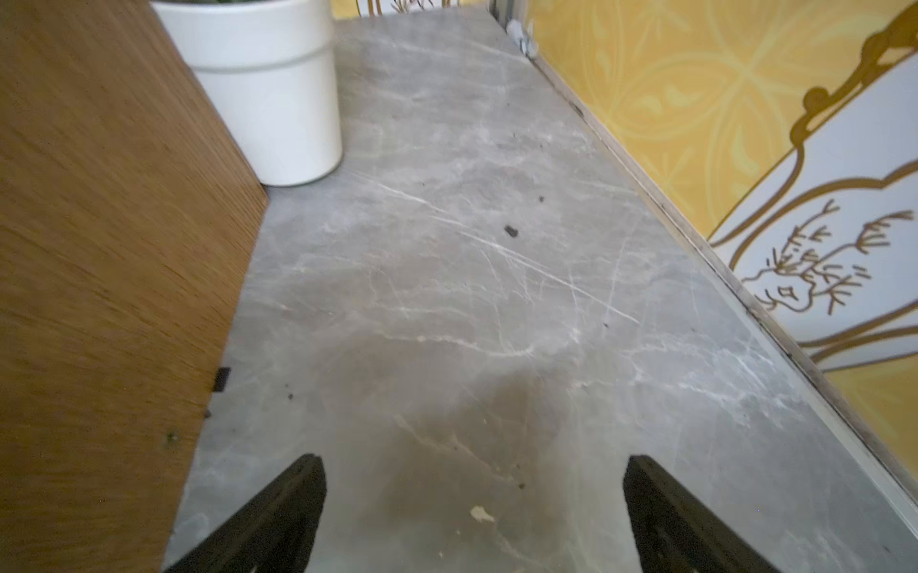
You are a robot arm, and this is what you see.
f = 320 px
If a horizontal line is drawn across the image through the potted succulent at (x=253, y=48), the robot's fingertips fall below it.
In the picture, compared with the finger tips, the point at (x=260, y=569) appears lower.
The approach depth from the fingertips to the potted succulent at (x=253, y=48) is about 11.4 cm.
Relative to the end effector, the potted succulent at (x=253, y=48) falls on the left.
